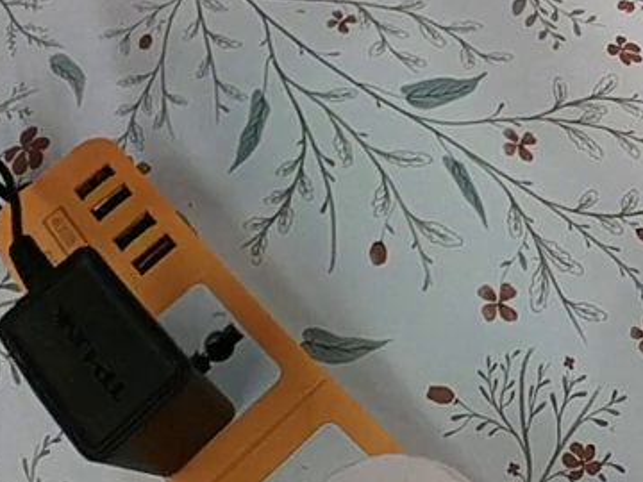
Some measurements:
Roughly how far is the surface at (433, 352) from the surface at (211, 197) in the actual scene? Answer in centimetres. Roughly 8.9cm.
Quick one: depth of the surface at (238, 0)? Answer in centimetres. Roughly 24.2cm.
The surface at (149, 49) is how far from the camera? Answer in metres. Roughly 0.232m.
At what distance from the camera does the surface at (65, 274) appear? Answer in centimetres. Roughly 10.9cm.
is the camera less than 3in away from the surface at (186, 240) No.
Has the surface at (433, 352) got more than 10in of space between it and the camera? No.
